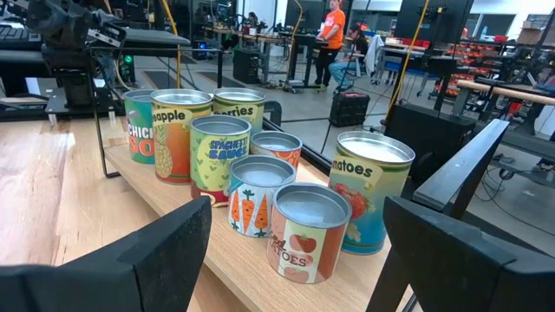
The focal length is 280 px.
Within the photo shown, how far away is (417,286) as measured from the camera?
8.7 cm

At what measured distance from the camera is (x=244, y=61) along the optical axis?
4824mm

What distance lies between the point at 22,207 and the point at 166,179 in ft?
0.575

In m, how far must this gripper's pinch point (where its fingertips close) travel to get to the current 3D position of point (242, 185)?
0.151

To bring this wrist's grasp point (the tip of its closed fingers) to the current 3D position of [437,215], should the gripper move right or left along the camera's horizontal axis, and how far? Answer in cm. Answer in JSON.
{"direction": "right", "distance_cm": 3.9}

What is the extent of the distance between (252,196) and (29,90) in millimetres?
874

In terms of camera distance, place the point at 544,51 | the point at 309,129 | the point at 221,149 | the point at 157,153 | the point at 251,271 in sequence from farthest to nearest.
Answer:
the point at 309,129 > the point at 544,51 > the point at 157,153 > the point at 221,149 > the point at 251,271

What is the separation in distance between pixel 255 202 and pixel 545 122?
9.782ft

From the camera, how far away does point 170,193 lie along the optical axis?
31.7 centimetres

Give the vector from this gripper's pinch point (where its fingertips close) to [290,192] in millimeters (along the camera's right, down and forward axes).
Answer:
(3, 12, 139)

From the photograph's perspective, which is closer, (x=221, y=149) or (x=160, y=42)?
(x=221, y=149)

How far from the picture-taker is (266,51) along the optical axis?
4.627 m

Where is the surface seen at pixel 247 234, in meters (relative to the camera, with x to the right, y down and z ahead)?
(-0.027, 0.074, 0.272)

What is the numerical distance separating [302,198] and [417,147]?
2.537 metres

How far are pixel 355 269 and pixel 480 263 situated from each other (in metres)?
0.212

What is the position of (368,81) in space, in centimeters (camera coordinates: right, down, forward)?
(177.7, -146.1, 533.3)

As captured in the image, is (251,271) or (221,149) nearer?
(251,271)

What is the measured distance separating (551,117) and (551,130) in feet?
0.339

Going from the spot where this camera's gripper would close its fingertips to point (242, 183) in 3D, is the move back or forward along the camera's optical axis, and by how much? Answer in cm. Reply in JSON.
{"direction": "forward", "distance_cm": 14.4}

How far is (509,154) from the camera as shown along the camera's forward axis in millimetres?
2724

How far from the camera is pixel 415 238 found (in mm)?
86

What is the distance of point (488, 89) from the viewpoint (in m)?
2.220

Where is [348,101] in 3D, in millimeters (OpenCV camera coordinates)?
(1010, -779, 3908)

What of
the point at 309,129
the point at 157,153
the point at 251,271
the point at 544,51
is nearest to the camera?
the point at 251,271

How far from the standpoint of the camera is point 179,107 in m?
0.304

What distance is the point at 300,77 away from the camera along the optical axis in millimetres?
5323
